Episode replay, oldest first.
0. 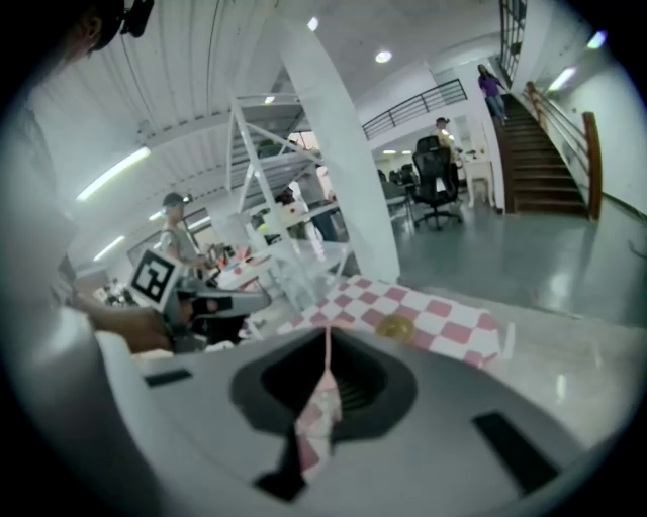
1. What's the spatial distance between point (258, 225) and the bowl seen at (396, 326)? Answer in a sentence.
The bowl seen at (396, 326) lies at a distance from point (258, 225) of about 2.17 m.
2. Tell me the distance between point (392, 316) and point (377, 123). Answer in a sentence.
The straight-line distance between point (392, 316) and point (377, 123) is 7.10 m.
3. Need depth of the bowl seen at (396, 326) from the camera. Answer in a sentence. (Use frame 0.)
Along the camera's viewing axis, the bowl seen at (396, 326) is 0.41 m out.
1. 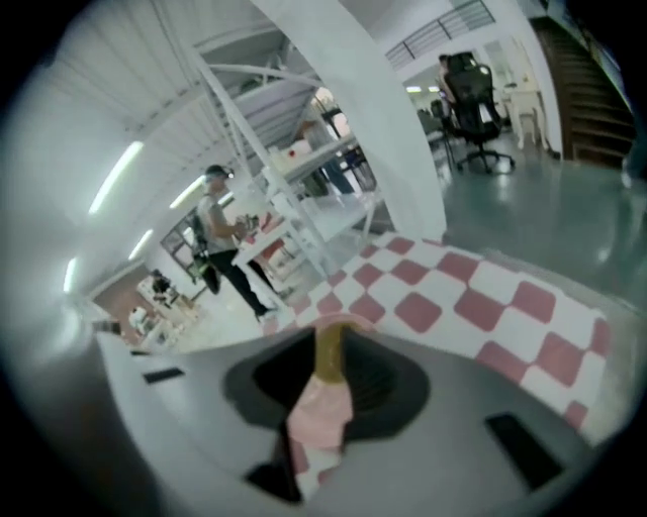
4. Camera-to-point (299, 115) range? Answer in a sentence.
From the lens, point (299, 115) is about 0.98 m away.
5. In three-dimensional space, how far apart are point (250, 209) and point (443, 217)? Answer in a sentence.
Measured point to point, point (250, 209) and point (443, 217) are 5.05 m apart.
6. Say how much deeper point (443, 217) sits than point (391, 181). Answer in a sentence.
The camera's distance to point (443, 217) is greater than its distance to point (391, 181) by 0.10 m.
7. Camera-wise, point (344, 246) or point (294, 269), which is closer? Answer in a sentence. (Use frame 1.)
Out of point (344, 246) and point (294, 269), closest to the camera is point (344, 246).
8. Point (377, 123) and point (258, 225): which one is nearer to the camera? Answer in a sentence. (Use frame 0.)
Between point (377, 123) and point (258, 225), the lens is nearest to point (258, 225).
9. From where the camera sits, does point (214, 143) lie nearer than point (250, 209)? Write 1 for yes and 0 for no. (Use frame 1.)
1
